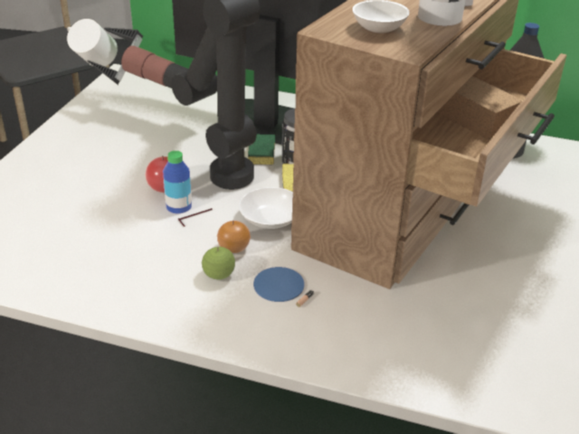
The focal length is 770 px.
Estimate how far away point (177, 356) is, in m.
1.31
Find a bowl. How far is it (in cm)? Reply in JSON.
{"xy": [380, 14], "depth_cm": 130.5}
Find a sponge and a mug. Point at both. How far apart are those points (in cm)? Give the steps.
Sponge: at (262, 150), depth ≈ 177.1 cm
Mug: at (91, 42), depth ≈ 183.2 cm
Difference across the image ≈ 48.4 cm
Depth difference = 183.2 - 177.1 = 6.1 cm
Total distance = √(difference across the image² + depth difference²) = √(48.4² + 6.1²) = 48.8 cm
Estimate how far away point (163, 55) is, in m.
2.29
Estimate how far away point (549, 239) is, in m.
1.57
